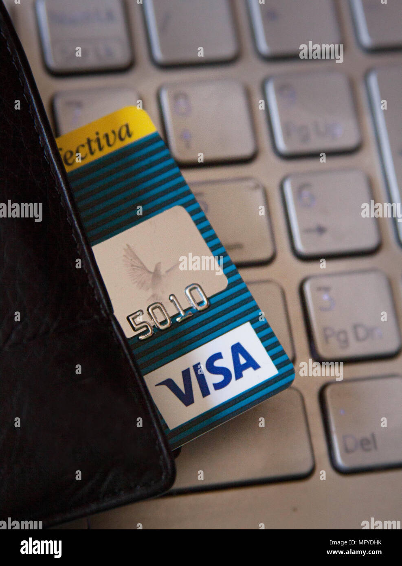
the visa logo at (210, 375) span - 21 millimetres
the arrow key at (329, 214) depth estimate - 132 millimetres
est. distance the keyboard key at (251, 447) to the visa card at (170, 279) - 33 millimetres
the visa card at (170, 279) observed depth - 124 millimetres
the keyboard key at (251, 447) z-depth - 122 millimetres
